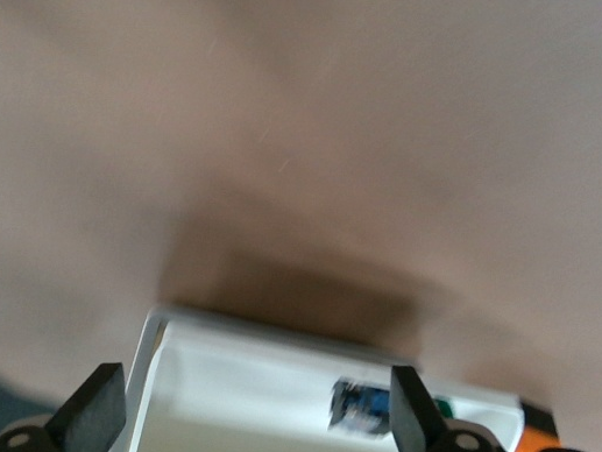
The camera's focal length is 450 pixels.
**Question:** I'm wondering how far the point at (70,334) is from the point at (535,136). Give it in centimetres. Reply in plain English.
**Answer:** The distance from the point at (535,136) to the point at (70,334) is 50.9 centimeters.

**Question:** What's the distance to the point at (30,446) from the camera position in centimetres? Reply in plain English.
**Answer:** From where the picture was taken, the point at (30,446) is about 10.0 centimeters away.

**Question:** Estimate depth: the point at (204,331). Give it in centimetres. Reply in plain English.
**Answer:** From where the picture was taken, the point at (204,331) is about 42.6 centimeters away.

